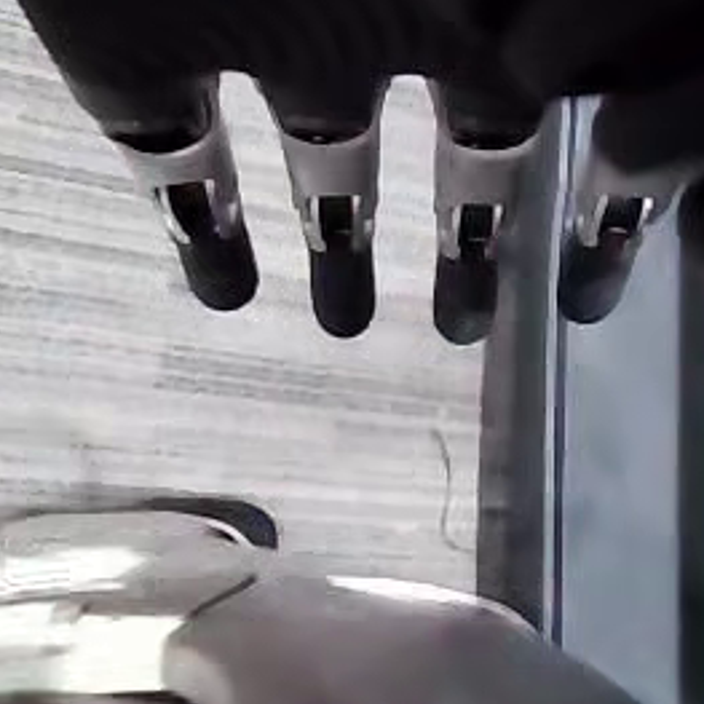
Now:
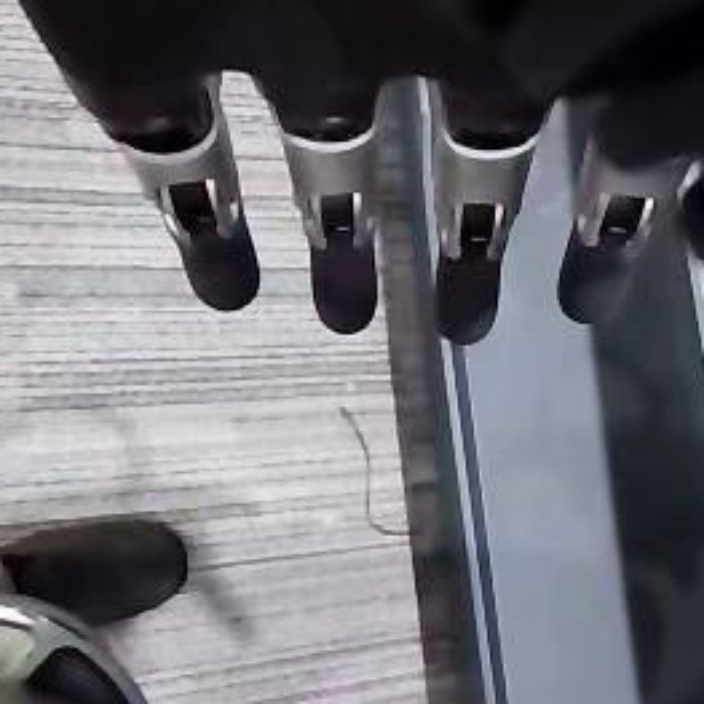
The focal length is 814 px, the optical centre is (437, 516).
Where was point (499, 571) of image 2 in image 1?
[566, 596]
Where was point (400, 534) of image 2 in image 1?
[467, 551]
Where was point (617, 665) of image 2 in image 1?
[659, 701]
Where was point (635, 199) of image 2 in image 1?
on the gripper
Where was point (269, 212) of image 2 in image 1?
[396, 247]
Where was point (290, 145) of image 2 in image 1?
on the gripper
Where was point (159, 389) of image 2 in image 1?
[276, 387]
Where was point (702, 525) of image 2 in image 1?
out of view
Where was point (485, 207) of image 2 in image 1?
on the gripper
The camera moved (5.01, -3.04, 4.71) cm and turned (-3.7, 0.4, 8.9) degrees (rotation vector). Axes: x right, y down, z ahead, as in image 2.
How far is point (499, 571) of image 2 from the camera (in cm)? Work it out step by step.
Match in image 1: (566, 596)
Lens distortion: small
Without the rotation = (566, 596) rotated by (3.7, -0.4, -8.9) degrees = (566, 523)
Disparity in x = 566 - 499 = 67 px
Pixels from centre = 566 - 437 = 129 px
Depth = (focal length · move right - pixels from centre · move ahead) / disparity = (814 · 5.01 - 129 · 4.71) / 67 = (4078.14 - 607.59) / 67 = 3470.55 / 67 = 51.8 cm
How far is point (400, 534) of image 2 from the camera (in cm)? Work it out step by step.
Match in image 1: (467, 551)
Lens distortion: small
Without the rotation = (467, 551) rotated by (3.7, -0.4, -8.9) degrees = (462, 494)
Disparity in x = 462 - 400 = 62 px
Pixels from centre = 462 - 437 = 25 px
Depth = (focal length · move right - pixels from centre · move ahead) / disparity = (814 · 5.01 - 25 · 4.71) / 62 = (4078.14 - 117.75) / 62 = 3960.39 / 62 = 63.9 cm
